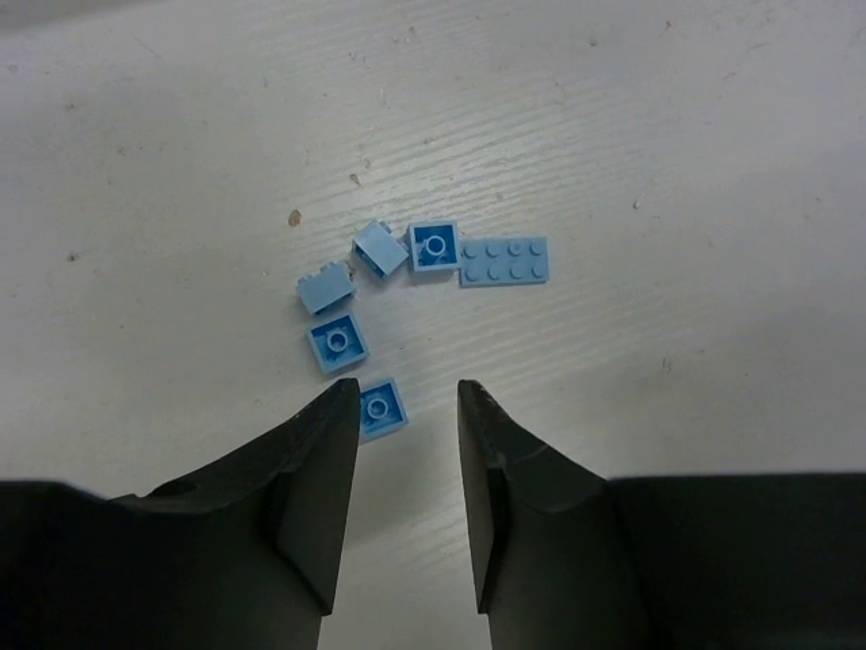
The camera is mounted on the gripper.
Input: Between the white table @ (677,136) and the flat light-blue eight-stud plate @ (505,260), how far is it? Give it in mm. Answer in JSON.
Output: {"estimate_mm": 87}
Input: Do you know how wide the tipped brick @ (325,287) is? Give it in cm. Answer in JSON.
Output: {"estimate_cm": 1.2}
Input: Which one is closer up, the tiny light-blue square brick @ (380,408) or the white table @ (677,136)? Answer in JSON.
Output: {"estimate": "tiny light-blue square brick"}
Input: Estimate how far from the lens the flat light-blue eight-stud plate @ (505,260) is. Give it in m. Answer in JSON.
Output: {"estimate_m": 0.187}
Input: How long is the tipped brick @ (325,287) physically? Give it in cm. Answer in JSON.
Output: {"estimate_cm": 1.7}
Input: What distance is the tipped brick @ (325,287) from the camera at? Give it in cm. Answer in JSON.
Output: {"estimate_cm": 16.4}
